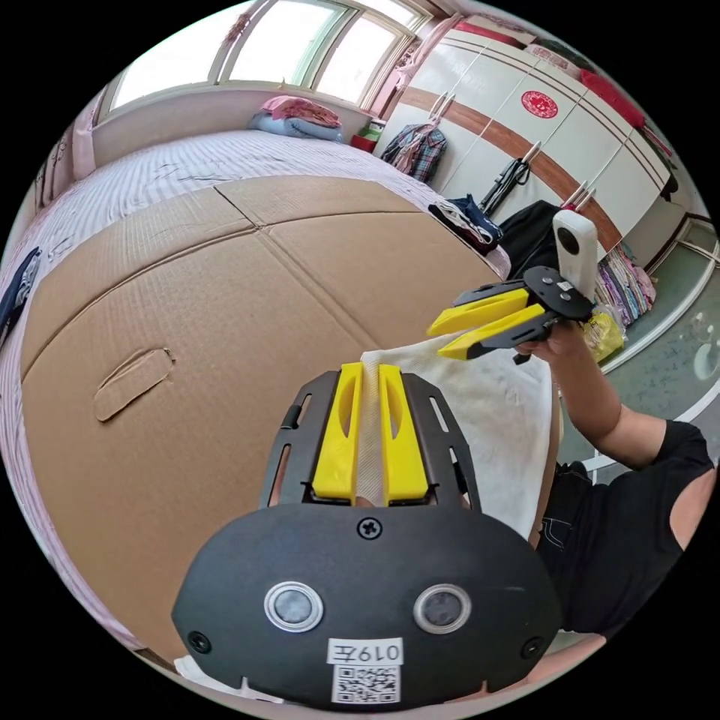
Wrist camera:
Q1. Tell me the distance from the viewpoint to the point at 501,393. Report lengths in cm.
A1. Depth: 39.5cm.

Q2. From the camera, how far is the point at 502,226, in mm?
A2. 1648mm.

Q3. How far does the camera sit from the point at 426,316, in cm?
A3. I'd estimate 41.5cm.

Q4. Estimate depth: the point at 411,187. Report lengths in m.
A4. Roughly 1.152m from the viewpoint.

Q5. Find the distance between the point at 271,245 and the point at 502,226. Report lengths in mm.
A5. Around 2418mm, point to point.

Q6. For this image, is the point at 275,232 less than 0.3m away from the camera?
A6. No

